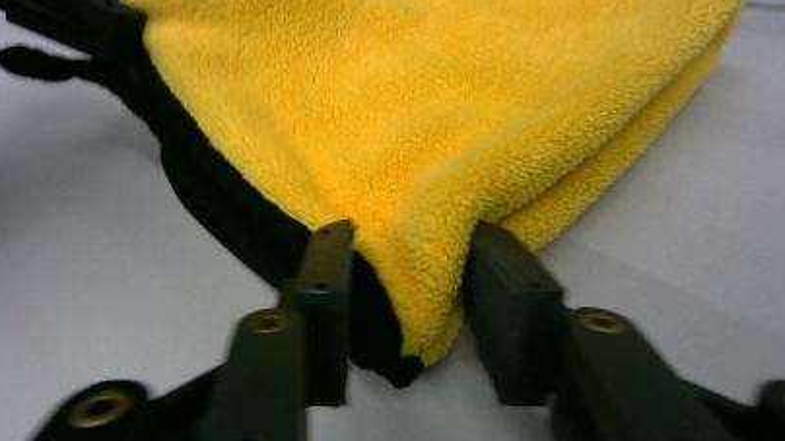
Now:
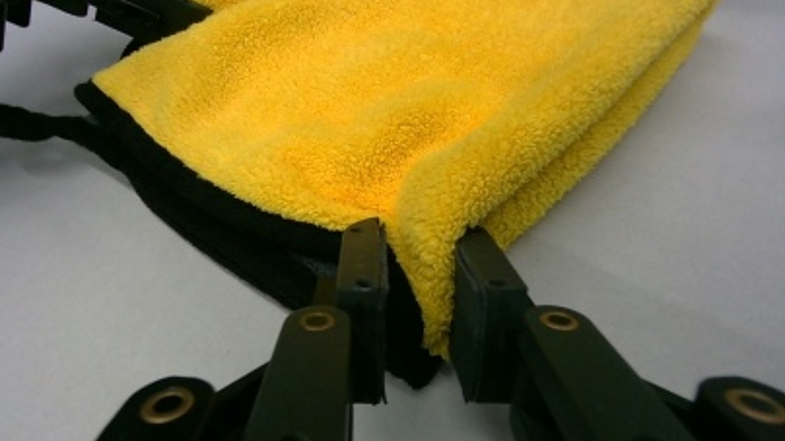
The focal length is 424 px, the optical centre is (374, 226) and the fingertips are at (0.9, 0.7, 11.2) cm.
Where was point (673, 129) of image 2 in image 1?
[690, 153]
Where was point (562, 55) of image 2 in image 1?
[565, 87]
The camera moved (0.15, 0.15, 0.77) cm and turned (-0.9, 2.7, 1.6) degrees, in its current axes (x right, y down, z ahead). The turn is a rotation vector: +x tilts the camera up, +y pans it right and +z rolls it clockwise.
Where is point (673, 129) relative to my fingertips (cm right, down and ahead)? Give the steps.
Same point in image 1: (690, 153)
Lens distortion: small
With the camera's turn undone = (690, 153) rotated by (0.9, -2.7, -1.6) degrees = (659, 140)
Disparity in x = 659 − 673 = -14 px
Pixels from centre = 659 − 374 = 285 px
Depth = (focal length × move right − pixels from centre × move ahead) ÷ disparity = (424 × 0.15 − 285 × 0.77) ÷ (-14) = (63.6 − 219.45) ÷ (-14) = -155.85 ÷ (-14) = 11.1 cm
Right of the camera = (x − centre x) × depth ÷ focal length = (673 − 374) × 11.1 ÷ 424 = 7.8 cm
Down from the camera = (y − centre y) × depth ÷ focal length = (129 − 226) × 11.1 ÷ 424 = -2.5 cm
Offset = (right, down, depth) − fingertips = (7.8, -2.5, 11.1) − (0.9, 0.7, 11.2) = (6.9, -3.2, -0.1) cm
Between the fingers? no
